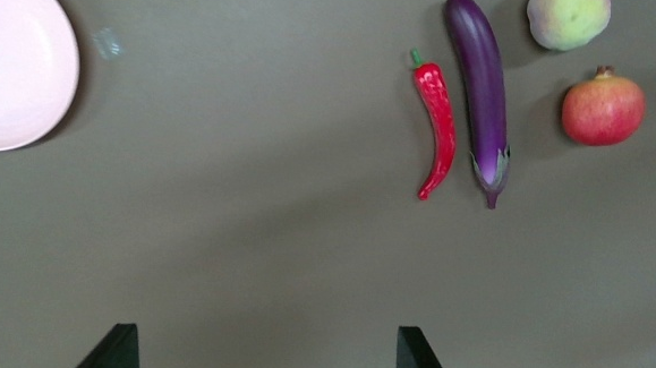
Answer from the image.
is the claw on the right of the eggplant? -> No
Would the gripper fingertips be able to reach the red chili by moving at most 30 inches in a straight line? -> Yes
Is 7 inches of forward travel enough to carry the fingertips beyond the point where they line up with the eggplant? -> No
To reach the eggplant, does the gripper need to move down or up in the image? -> Up
